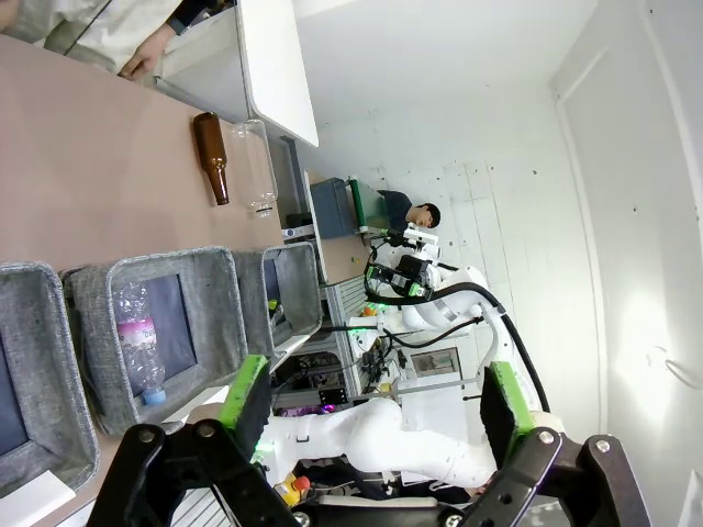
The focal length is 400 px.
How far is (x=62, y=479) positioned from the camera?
0.941 feet

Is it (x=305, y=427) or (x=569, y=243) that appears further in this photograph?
(x=569, y=243)

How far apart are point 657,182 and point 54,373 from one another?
268.2 centimetres

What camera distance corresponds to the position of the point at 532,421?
102 mm

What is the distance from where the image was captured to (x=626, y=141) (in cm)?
207.5

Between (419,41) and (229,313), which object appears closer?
(229,313)

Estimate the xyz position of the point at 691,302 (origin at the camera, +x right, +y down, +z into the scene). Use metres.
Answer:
(1.929, 0.188, 1.662)

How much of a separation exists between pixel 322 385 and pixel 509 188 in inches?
91.94

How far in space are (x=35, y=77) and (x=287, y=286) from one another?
75.7 cm

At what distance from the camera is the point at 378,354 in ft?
7.67

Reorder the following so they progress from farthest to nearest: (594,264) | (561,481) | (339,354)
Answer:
(594,264)
(339,354)
(561,481)

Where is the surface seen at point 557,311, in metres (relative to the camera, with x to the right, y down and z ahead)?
(1.818, 0.370, 3.185)

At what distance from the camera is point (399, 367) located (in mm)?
2766

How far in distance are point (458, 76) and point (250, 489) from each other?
3.35 meters

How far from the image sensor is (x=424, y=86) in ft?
9.98

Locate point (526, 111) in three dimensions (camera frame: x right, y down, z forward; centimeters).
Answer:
(157.1, -141.5, 314.4)

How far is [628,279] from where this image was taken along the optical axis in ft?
7.92

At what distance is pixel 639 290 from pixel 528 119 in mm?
1779

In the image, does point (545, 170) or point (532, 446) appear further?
point (545, 170)

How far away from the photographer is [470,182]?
132.27 inches

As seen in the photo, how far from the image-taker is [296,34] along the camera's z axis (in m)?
1.57

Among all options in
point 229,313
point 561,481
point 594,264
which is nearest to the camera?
point 561,481

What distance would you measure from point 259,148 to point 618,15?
2.27 m
